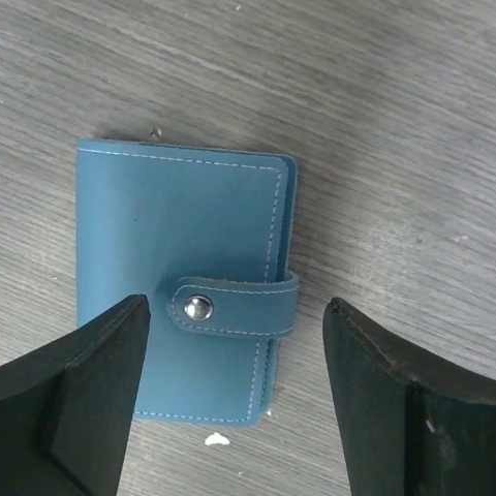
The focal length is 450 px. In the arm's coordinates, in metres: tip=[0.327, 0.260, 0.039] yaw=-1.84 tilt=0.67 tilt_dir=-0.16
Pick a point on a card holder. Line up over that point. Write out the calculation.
Card holder: pixel (184, 209)
Spot straight below the gripper: (233, 303)
Error right in the picture ≈ -0.017 m
Error up in the picture ≈ 0.032 m
Picture right, in the arm's axes = (cos(yaw), sin(yaw)) = (cos(-1.84), sin(-1.84)) = (-0.266, -0.964)
Picture up, in the arm's axes = (-sin(yaw), cos(yaw)) = (0.964, -0.266)
Move = error right · picture right + error up · picture up = -0.017 · (-0.266, -0.964) + 0.032 · (0.964, -0.266) = (0.035, 0.008) m
Target = tip + move = (0.327, 0.260) + (0.035, 0.008) = (0.362, 0.268) m
Distance to move = √(0.035² + 0.008²) = 0.036 m
Lined up before the move (within 0.02 m)? 0.036 ≥ 0.02, so no
